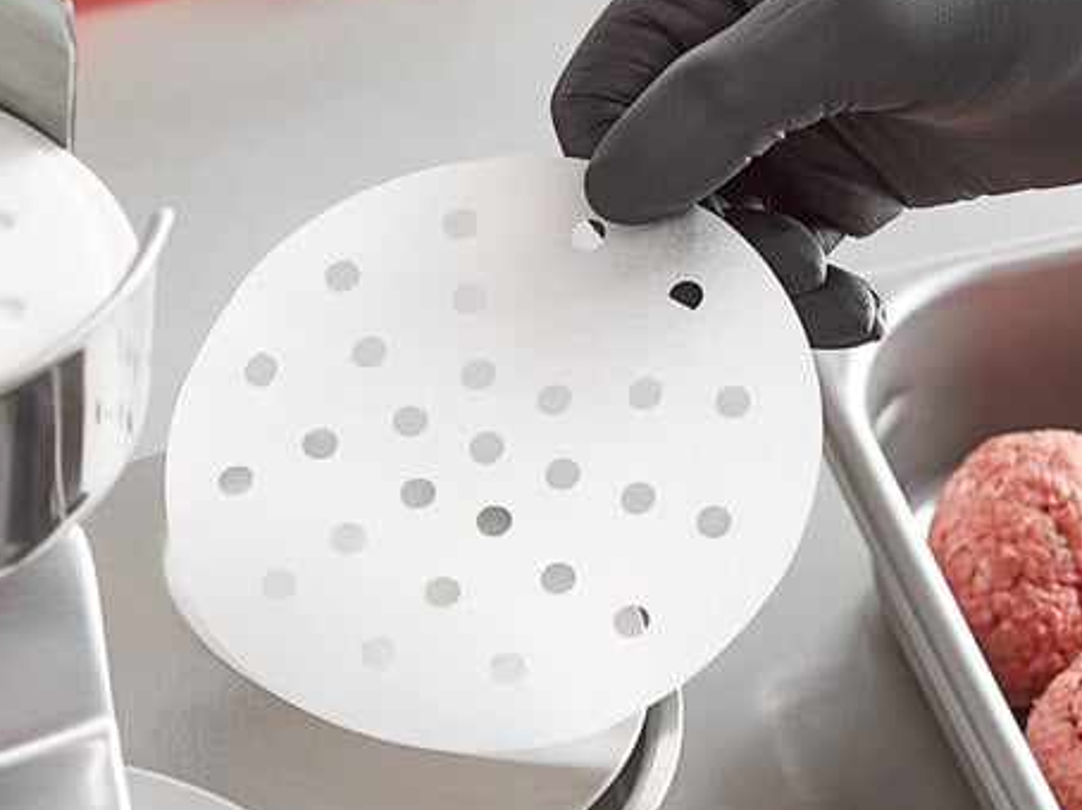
How far does the spot at (928, 396) sit from the round white perforated paper seen at (492, 458)?
=> ~0.361 metres
Estimate depth: the round white perforated paper seen at (492, 458).
=> ~0.741 metres
need distance the spot at (589, 465) to the spot at (854, 444)
=> ~0.246 metres
What depth would a depth sensor at the camera report for the spot at (928, 396)?
=> ~1.077 metres
the spot at (532, 177) further from lens than the spot at (854, 444)
=> no
Is the spot at (589, 465) out past 0.5 metres from the camera?
=> yes
